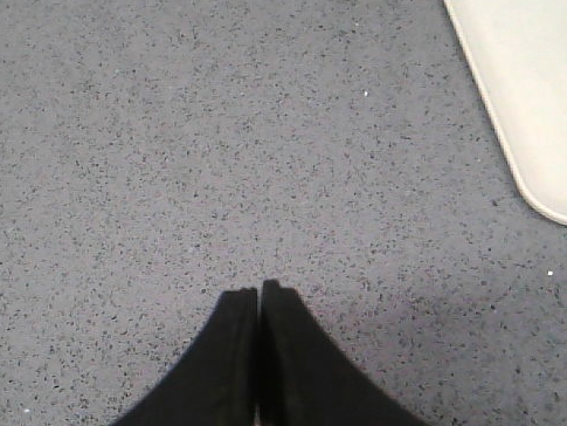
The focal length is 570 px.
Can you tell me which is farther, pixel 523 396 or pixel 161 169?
pixel 161 169

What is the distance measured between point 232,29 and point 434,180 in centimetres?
19.1

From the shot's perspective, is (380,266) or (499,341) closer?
(499,341)

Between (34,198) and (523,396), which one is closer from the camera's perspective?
(523,396)

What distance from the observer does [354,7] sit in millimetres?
412

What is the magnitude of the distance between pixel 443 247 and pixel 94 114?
0.858ft

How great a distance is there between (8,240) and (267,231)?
0.178m

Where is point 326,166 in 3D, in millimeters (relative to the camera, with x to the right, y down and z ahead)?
(27, -29, 363)

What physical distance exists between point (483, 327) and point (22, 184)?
31.3 cm

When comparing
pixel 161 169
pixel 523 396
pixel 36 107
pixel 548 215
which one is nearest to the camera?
pixel 523 396

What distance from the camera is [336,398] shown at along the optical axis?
7.9 cm

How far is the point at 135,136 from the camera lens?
0.400 meters

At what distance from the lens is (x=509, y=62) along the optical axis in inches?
14.54

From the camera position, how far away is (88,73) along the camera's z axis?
0.432 m

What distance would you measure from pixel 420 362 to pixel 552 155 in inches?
5.62

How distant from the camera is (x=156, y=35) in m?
0.436

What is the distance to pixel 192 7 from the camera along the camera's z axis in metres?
0.441

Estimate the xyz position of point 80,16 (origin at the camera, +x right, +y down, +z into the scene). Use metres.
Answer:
(-0.166, -0.160, 0.460)

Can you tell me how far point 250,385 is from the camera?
0.318ft

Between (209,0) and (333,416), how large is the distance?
0.419m

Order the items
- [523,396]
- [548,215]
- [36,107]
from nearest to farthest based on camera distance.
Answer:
[523,396]
[548,215]
[36,107]

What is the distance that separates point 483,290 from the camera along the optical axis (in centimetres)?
31.6

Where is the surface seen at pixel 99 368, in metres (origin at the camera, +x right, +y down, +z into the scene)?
(-0.108, 0.091, 0.336)
